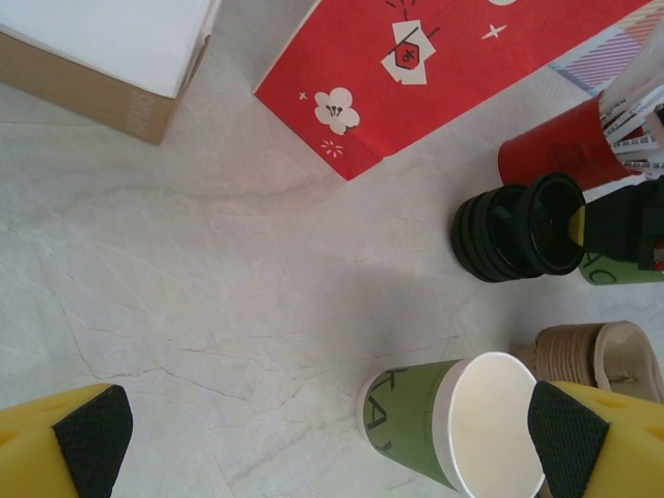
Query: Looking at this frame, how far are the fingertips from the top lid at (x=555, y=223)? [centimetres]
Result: About 35.1 cm from the top lid at (x=555, y=223).
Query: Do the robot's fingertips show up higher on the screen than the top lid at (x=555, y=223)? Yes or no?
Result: No.
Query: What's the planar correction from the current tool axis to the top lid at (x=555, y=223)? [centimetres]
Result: The in-plane displacement from the gripper axis to the top lid at (x=555, y=223) amounts to 20.9 cm to the right and 6.7 cm down.
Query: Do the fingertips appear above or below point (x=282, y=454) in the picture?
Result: In the picture, the fingertips are above point (x=282, y=454).
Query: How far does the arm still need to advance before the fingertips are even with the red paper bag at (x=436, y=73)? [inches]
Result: That'd be 7.7 in.
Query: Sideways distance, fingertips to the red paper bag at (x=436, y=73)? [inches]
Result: 2.6 in to the right.
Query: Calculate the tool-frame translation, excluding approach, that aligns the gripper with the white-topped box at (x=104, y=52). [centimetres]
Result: It's 12.2 cm to the left and 7.3 cm up.
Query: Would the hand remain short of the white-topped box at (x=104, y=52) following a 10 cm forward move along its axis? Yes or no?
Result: Yes
